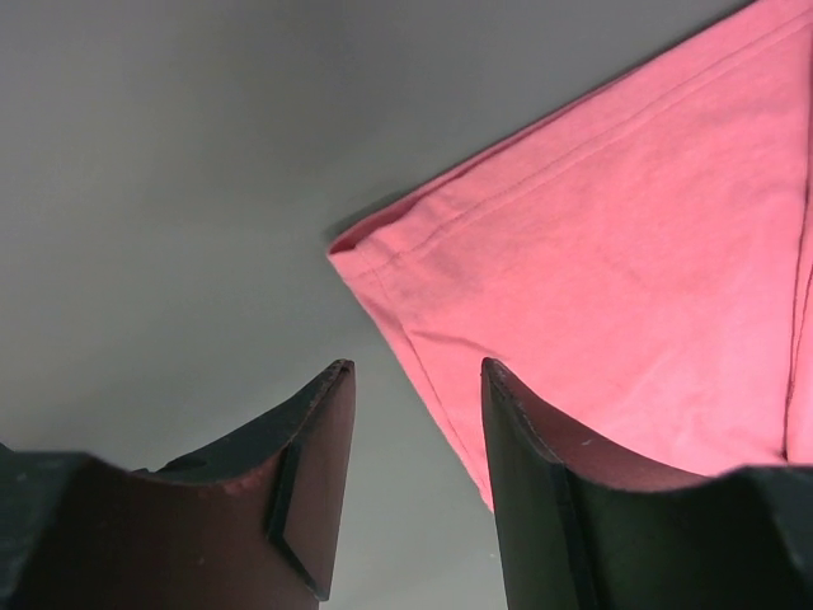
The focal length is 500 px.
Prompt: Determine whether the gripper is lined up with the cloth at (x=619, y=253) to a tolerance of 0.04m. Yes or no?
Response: no

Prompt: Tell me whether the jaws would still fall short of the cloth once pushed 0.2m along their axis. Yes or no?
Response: no

